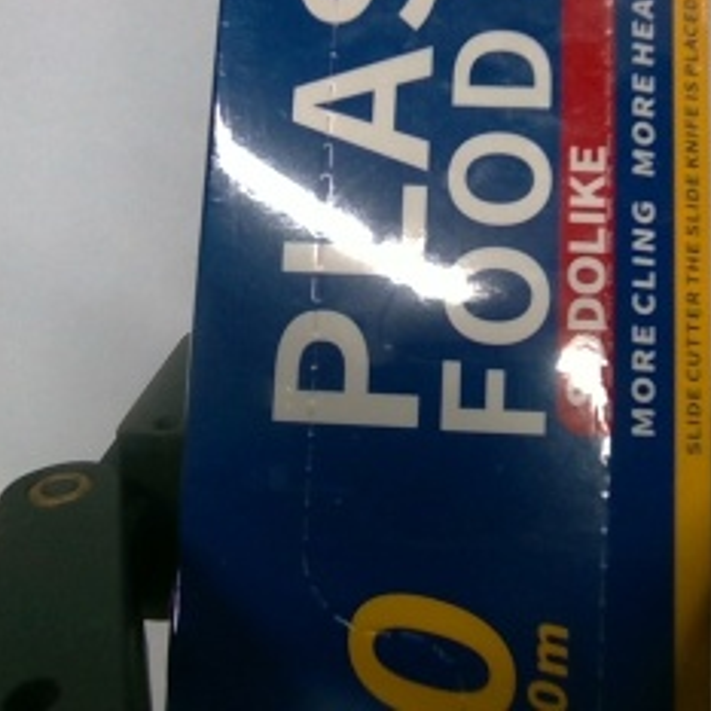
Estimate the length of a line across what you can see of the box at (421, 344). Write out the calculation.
Physical span ≈ 4.7 cm
Opposite edges: (193, 344), (709, 344)
Span in pixels = 709 − 193 = 516 px
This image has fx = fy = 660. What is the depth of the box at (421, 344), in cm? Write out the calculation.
Depth = focal length × physical span / span in pixels = 660 × 4.7 / 516 = 6.0 cm
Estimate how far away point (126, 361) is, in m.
0.121
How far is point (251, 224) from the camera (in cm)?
6.2
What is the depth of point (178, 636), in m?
0.061
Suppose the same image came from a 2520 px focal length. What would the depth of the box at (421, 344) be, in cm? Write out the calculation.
Depth = focal length × physical span / span in pixels = 2520 × 4.7 / 516 = 23.0 cm
